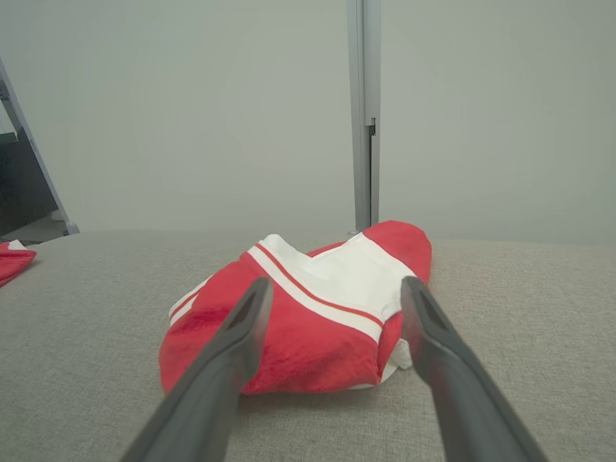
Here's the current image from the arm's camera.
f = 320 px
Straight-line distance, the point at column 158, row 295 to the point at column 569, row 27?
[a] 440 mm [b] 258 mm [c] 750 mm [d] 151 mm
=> c
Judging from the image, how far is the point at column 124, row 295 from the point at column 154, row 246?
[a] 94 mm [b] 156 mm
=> b
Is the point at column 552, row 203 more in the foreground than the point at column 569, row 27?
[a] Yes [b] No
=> b
